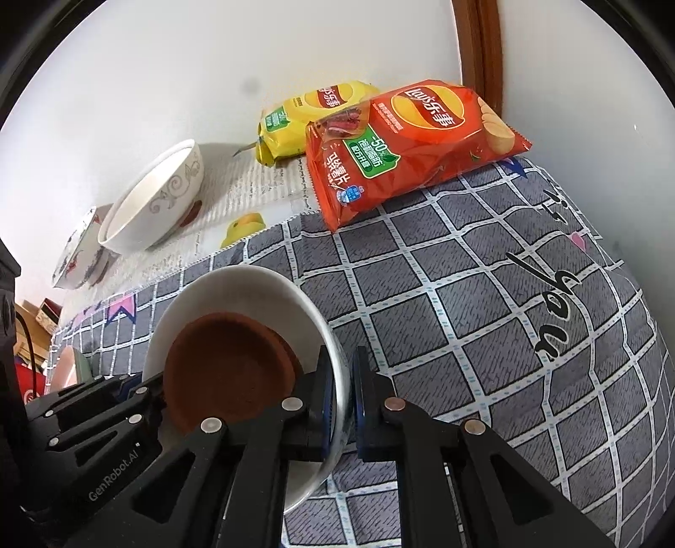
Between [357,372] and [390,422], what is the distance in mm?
27

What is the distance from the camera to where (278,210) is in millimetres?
232

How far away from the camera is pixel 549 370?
0.333 ft

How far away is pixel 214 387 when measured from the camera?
111mm

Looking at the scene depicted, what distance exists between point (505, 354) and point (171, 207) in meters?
0.334

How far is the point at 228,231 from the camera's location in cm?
23.5

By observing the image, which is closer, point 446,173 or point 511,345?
point 511,345

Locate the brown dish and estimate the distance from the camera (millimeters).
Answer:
(228, 370), 114 millimeters

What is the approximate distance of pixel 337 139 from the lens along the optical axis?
0.180 meters

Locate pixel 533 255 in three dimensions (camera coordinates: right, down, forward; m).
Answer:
(0.133, -0.022, 0.146)

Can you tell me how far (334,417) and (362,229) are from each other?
0.152 metres

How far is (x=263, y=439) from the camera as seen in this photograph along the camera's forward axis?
6.0 centimetres

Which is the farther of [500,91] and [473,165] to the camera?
[500,91]

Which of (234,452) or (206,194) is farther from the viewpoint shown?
(206,194)

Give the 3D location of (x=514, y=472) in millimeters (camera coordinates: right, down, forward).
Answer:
(45, 49, 44)

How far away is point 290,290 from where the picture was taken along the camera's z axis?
109mm

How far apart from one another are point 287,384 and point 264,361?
1.6 centimetres

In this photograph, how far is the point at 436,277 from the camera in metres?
0.160
